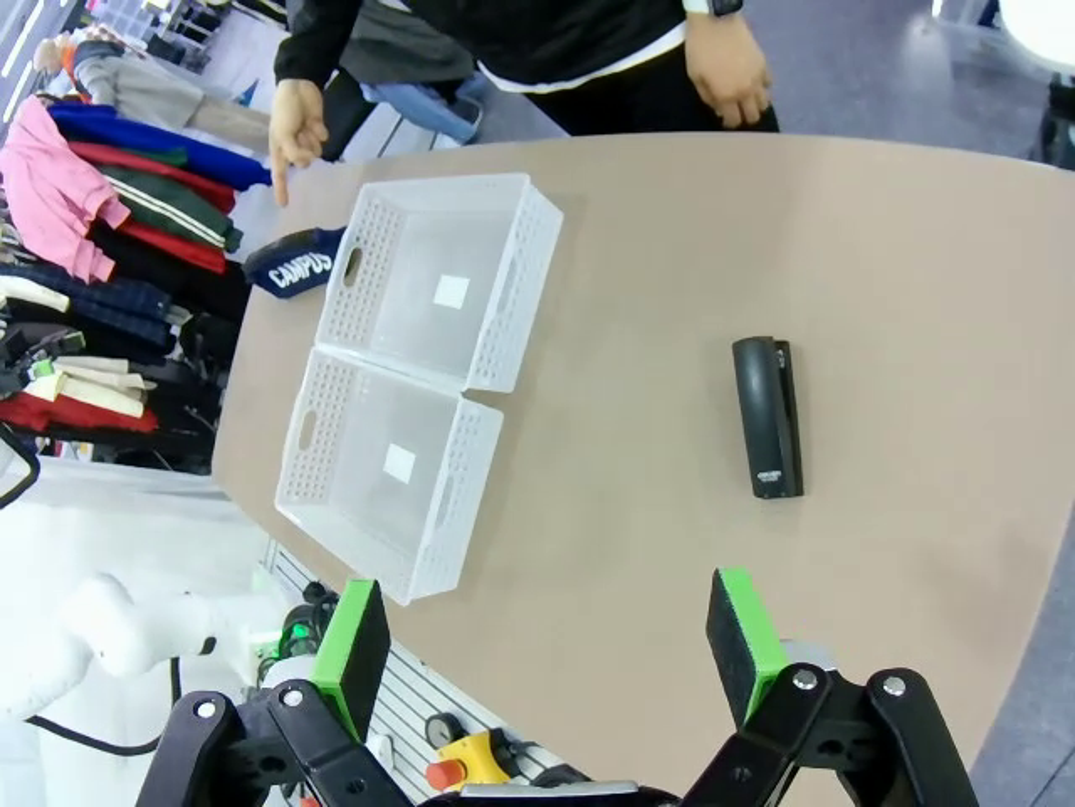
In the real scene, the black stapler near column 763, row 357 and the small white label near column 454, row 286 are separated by 39.4 centimetres, point to point.
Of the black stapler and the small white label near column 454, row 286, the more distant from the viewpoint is the small white label.
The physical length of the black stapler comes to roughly 11.3 centimetres.
